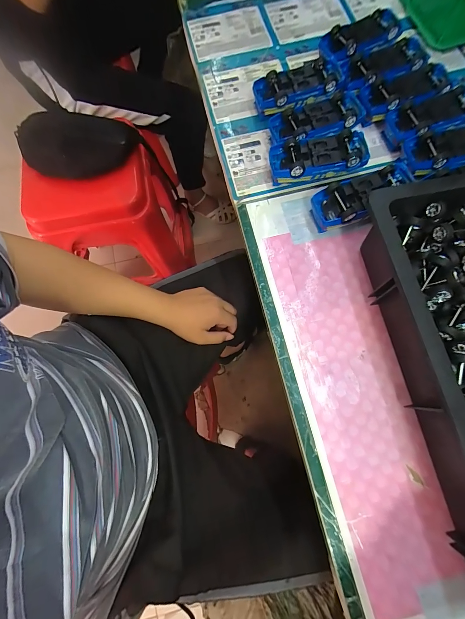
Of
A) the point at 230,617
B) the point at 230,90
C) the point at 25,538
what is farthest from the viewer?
the point at 230,617

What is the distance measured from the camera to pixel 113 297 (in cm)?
42.6

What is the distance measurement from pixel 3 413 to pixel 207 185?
1189 mm

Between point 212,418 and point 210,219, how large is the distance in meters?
0.82

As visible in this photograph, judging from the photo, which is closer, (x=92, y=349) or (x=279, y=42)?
(x=92, y=349)

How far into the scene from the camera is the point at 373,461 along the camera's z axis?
314 mm

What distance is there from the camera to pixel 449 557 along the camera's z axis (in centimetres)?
29.0

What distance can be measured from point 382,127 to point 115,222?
1.938 ft

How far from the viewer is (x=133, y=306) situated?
1.444ft

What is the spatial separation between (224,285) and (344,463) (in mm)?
369

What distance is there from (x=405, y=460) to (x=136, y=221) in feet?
2.31

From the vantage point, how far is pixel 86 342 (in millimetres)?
445

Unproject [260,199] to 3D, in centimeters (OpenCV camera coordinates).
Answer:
(4.2, -16.2, 42.1)

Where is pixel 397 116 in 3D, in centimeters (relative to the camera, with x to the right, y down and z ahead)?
(25.2, -29.6, 43.7)

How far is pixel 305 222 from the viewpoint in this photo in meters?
0.41

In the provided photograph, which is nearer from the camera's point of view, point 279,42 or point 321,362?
point 321,362

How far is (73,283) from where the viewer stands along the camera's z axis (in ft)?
1.31

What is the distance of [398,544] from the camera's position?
293mm

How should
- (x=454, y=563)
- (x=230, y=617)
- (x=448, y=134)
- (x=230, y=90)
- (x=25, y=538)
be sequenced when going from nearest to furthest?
1. (x=25, y=538)
2. (x=454, y=563)
3. (x=448, y=134)
4. (x=230, y=90)
5. (x=230, y=617)

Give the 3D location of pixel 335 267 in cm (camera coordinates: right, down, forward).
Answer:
(13.9, -5.7, 38.4)

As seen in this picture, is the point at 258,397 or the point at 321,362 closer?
the point at 321,362

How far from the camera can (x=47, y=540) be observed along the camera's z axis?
232 millimetres

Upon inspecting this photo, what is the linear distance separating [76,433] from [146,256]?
62.0 centimetres
